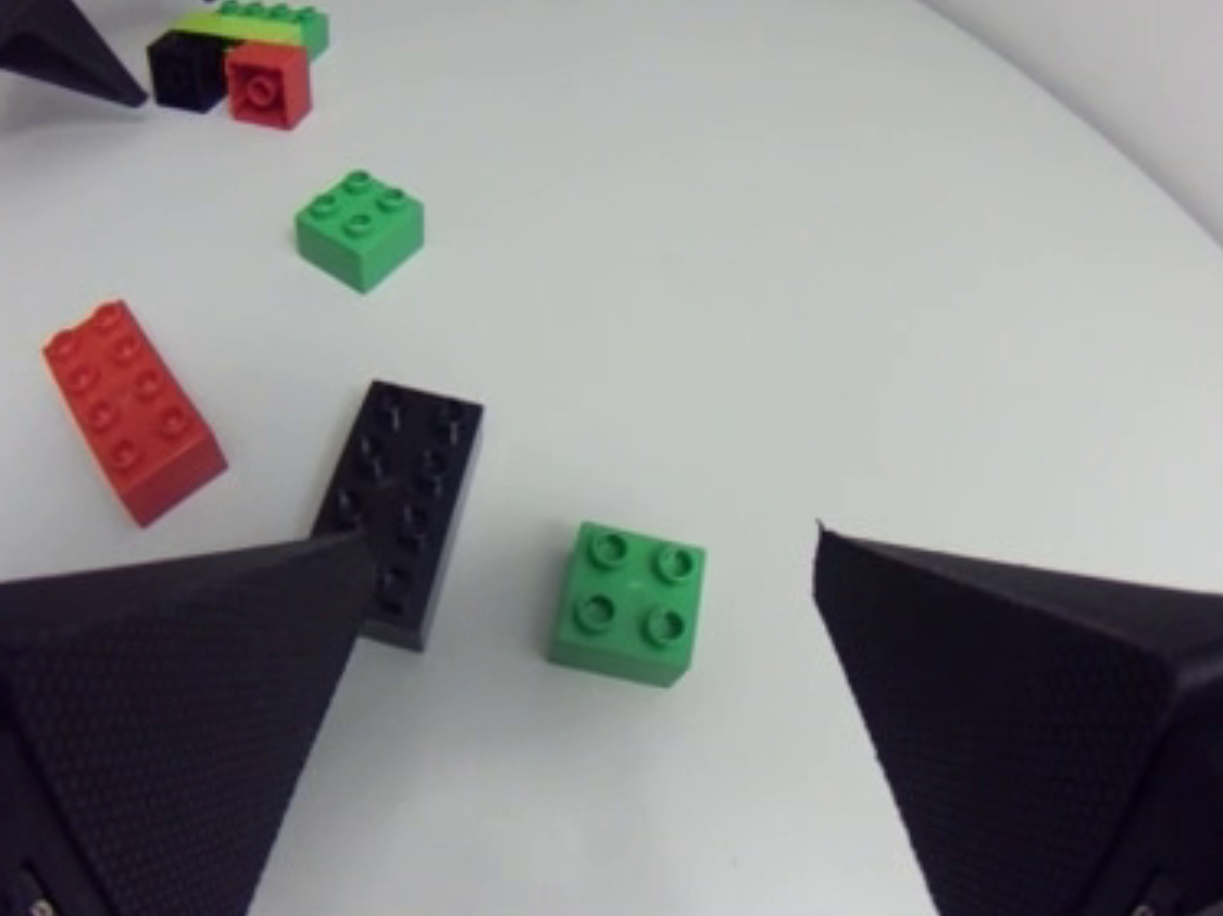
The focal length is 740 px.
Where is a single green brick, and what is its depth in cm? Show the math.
Location: (627, 594)
Endpoints: (563, 590), (696, 621)
Span in pixels = √((696 − 563)² + (621 − 590)²) = 137 px
Physical span ≈ 3.1 cm
Distance from the camera = focal length × physical span ÷ span in pixels = 740 × 3.1 ÷ 137 = 16.7 cm
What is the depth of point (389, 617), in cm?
15.2
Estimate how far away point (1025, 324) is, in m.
0.286
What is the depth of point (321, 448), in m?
0.195
